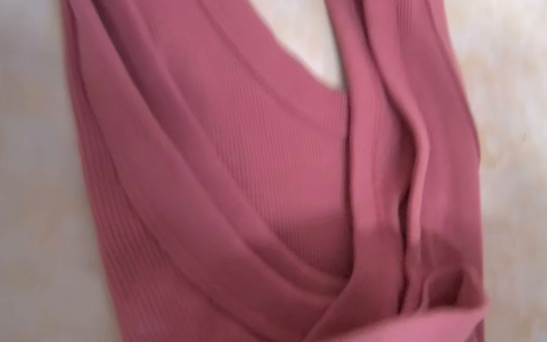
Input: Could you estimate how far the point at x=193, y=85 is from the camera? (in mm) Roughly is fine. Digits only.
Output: 130
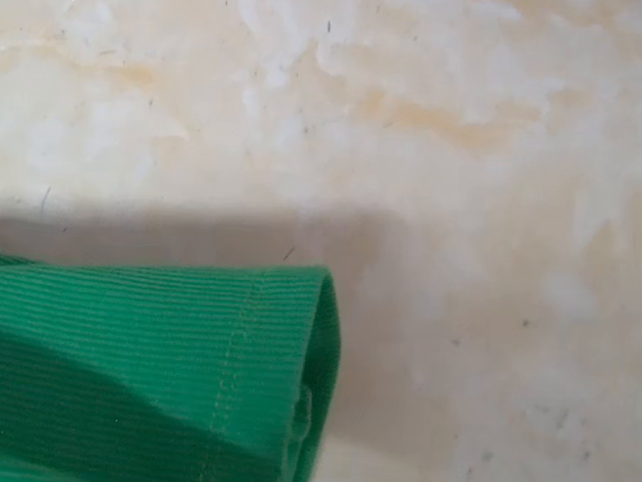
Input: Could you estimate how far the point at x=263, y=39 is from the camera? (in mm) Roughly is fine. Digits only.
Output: 193
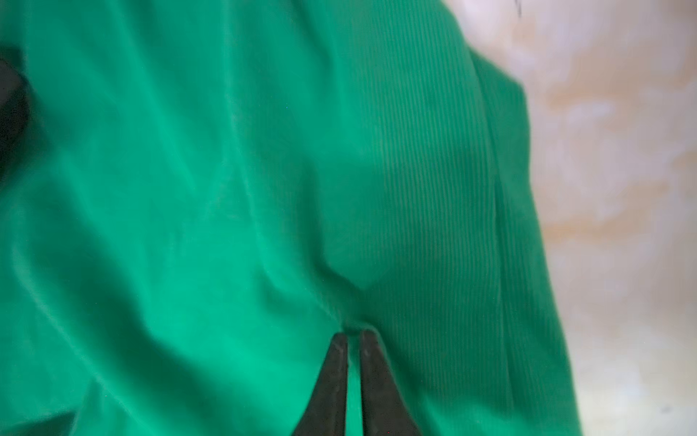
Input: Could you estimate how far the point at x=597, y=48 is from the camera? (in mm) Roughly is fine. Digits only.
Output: 95
